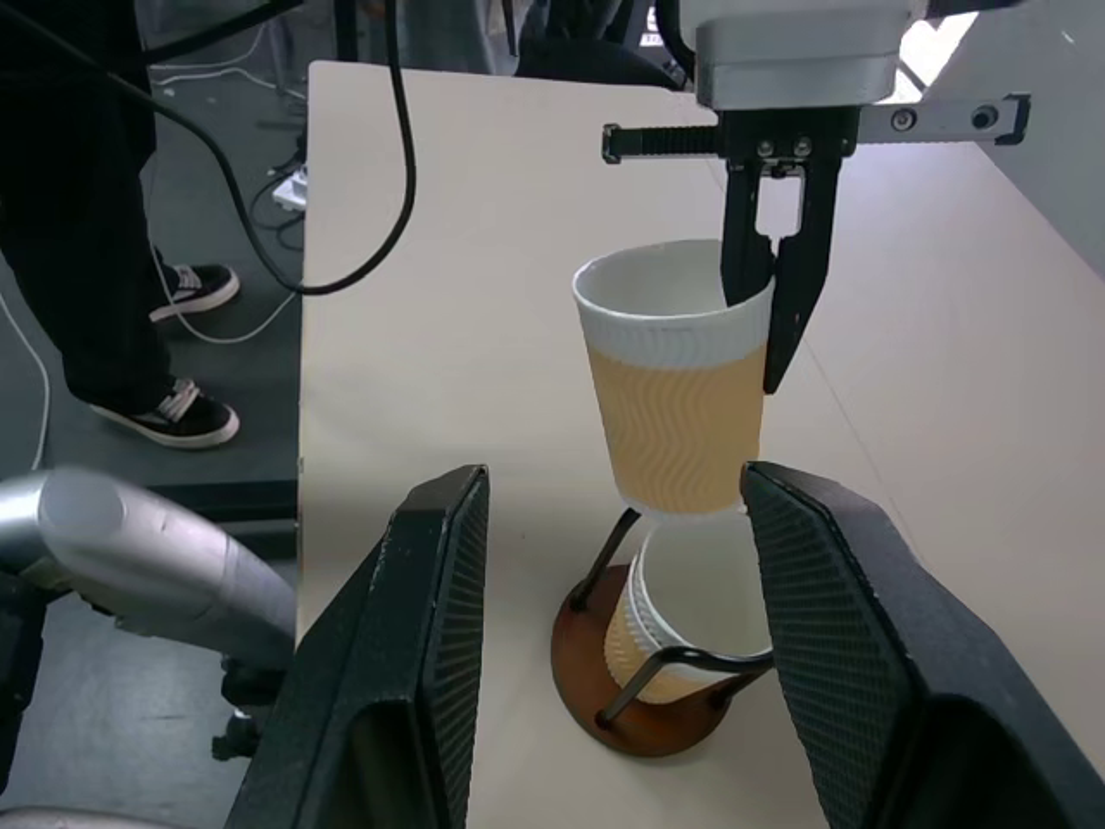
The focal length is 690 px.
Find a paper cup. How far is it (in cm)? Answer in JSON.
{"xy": [677, 358], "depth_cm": 21.7}
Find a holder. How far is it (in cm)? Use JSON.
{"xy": [639, 729], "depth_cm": 34.6}
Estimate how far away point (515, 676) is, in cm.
35.8
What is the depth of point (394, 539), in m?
0.074
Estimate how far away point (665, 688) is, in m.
0.308
